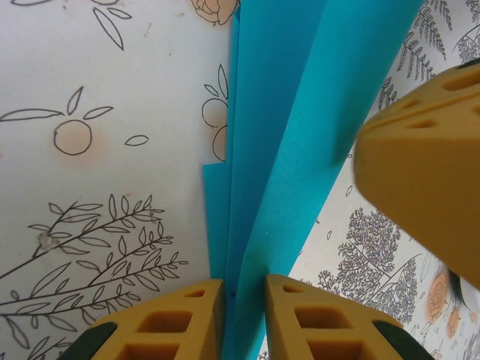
Find: distance between gripper tips and the blue paper @ (358, 37). Measure in mm. No need to be exact.
82
